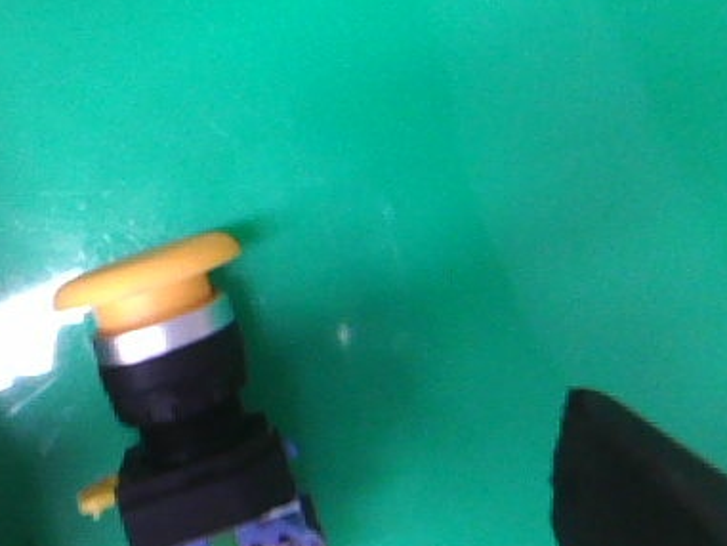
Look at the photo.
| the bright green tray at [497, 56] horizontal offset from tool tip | Right: 0.057m. |
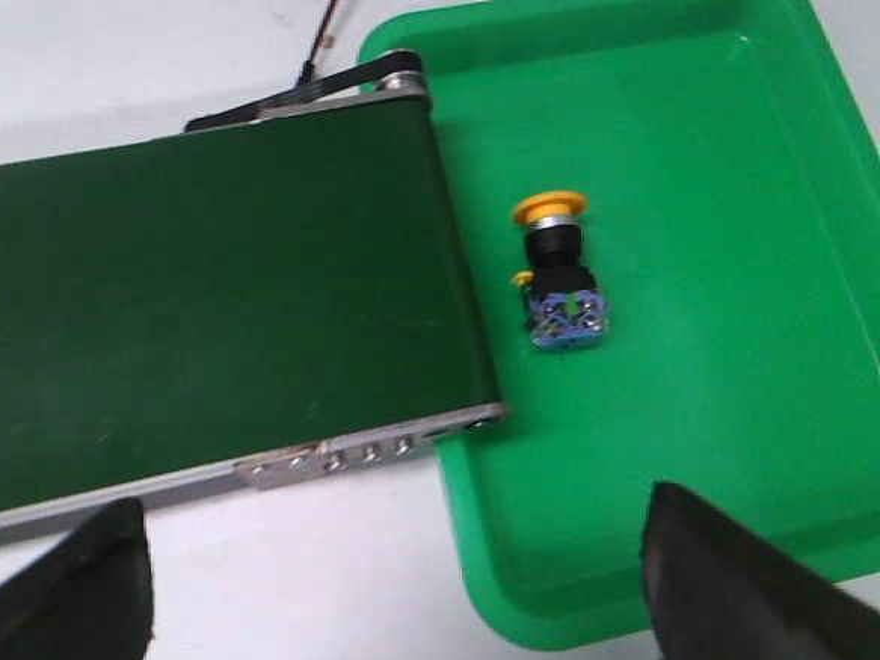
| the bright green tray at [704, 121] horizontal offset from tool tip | Right: 0.173m. |
